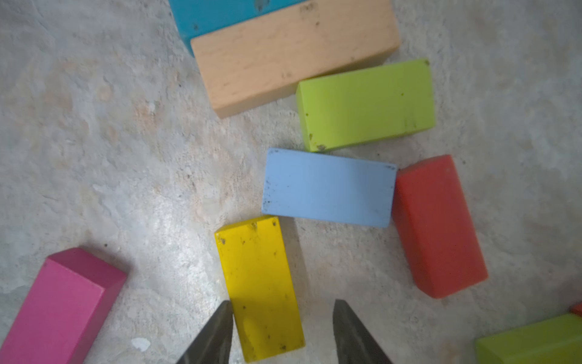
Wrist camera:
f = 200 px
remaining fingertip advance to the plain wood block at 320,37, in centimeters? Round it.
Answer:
5
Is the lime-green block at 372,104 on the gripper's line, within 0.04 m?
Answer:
No.
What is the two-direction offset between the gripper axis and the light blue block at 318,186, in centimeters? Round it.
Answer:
right by 2, then up by 5
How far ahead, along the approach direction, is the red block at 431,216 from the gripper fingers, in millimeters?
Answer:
20
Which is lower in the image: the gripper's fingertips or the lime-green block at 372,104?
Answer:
The gripper's fingertips.
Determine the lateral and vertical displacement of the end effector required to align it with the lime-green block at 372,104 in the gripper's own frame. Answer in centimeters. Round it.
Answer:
right by 4, then up by 8
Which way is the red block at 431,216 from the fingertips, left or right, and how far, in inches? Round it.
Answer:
right by 3
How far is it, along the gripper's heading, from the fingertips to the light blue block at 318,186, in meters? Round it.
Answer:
0.02
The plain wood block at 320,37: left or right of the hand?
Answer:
right
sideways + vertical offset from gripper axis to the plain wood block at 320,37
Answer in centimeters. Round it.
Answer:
right by 2, then up by 10
